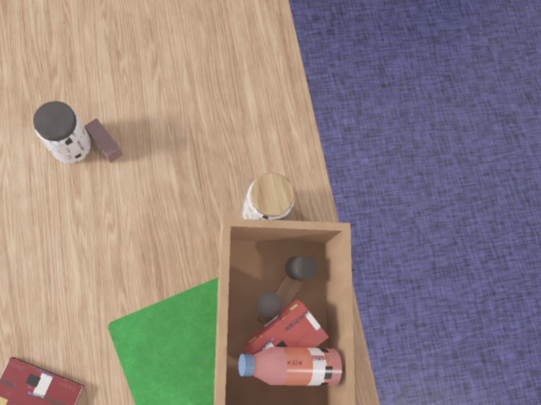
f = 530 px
How far apart, point to point, are the jar at (62, 132) and the cylinder at (301, 267)?
A. 27.7 inches B. 17.3 inches
B
By how much does the camera's distance to pixel (523, 399) exceed its distance to the block at (103, 140)?
A. 45.6 inches B. 107.6 inches C. 70.1 inches D. 29.7 inches
D
Between the jar at (62, 132) and pixel (150, 71), which is further from where the shot was taken?
A. pixel (150, 71) B. the jar at (62, 132)
A
What's the range from the camera to the box at (287, 331)?
A. 15.4 inches B. 31.4 inches
B
